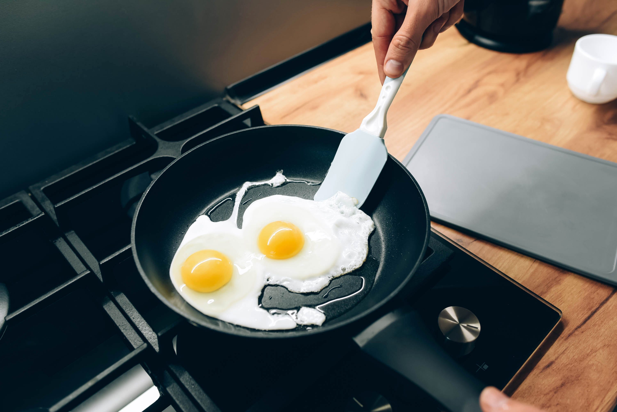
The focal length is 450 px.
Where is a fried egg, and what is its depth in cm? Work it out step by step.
Position in the image: (270, 255)
Endpoints: (175, 287), (373, 224)
Apparent size = √((373 − 175)² + (287 − 224)²) = 208 px
Actual size ≈ 18.2 cm
Distance = focal length × actual size ÷ apparent size = 450 × 18.2 ÷ 208 = 39.4 cm
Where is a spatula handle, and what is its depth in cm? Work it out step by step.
Position in the image: (382, 107)
Endpoints: (370, 133), (407, 68)
Apparent size = √((407 − 370)² + (133 − 68)²) = 75 px
Actual size ≈ 6.8 cm
Distance = focal length × actual size ÷ apparent size = 450 × 6.8 ÷ 75 = 40.8 cm
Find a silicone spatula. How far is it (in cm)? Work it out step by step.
Position in the image: (361, 151)
Endpoints: (323, 200), (406, 70)
Apparent size = √((406 − 323)² + (200 − 70)²) = 154 px
Actual size ≈ 14.0 cm
Distance = focal length × actual size ÷ apparent size = 450 × 14.0 ÷ 154 = 40.9 cm
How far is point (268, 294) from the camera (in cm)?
37.8
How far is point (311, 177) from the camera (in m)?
0.471
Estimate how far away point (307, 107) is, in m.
0.540
